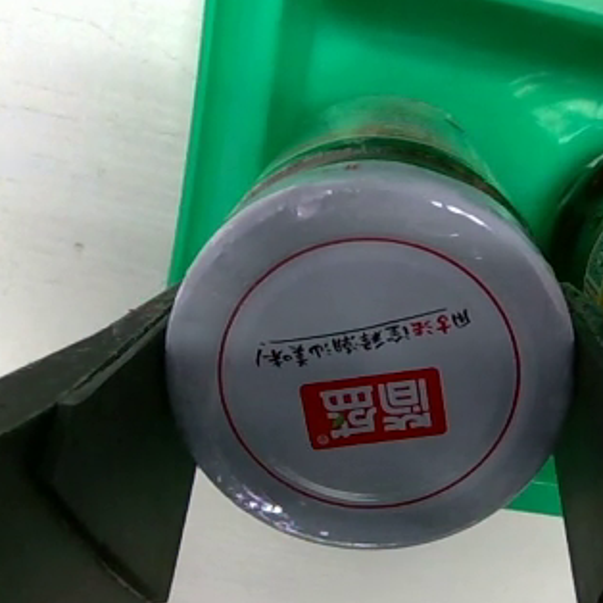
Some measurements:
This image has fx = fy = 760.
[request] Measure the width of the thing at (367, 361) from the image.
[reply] 6 cm
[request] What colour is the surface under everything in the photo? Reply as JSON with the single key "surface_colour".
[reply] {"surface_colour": "white"}
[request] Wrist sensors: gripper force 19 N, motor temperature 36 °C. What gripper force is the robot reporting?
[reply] The gripper force is 19 N.
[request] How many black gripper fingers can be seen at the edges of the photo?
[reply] Two
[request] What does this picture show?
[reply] A jar with a pale round lid bearing a red logo and Chinese writing sits between two black gripper fingers, with a green tray behind it on a white surface.
